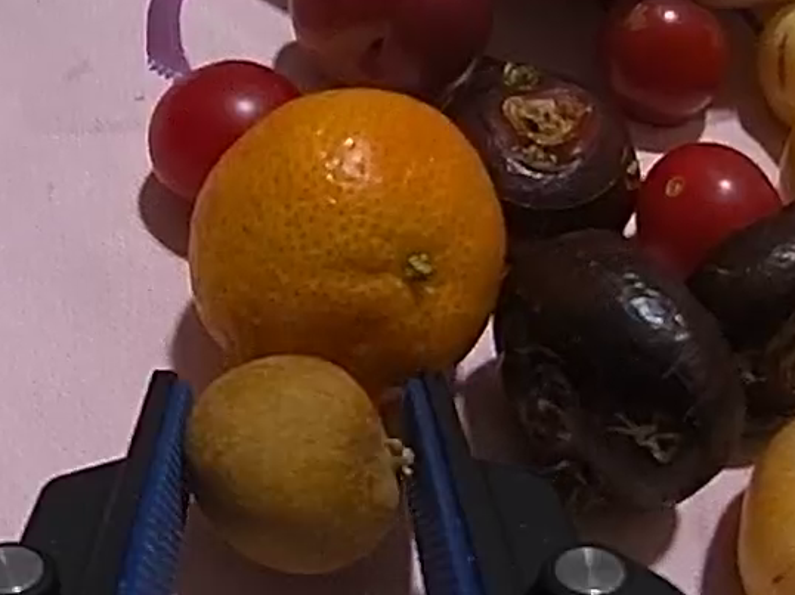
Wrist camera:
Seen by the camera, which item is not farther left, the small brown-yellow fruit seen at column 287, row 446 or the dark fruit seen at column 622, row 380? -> The dark fruit
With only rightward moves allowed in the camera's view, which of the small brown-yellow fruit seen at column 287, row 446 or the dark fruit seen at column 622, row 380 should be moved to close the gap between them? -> The small brown-yellow fruit
